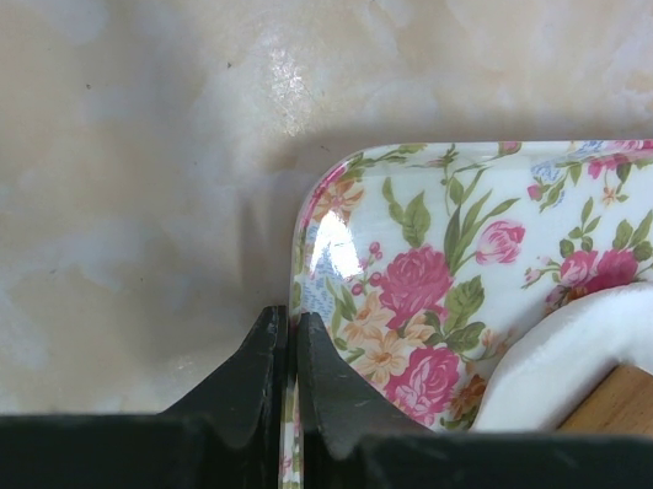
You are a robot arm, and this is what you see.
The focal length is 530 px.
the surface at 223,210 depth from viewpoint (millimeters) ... 135
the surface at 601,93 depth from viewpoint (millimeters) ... 180
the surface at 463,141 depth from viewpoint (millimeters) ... 161
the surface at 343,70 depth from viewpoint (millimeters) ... 138
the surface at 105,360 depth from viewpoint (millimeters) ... 134
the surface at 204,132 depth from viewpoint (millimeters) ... 127
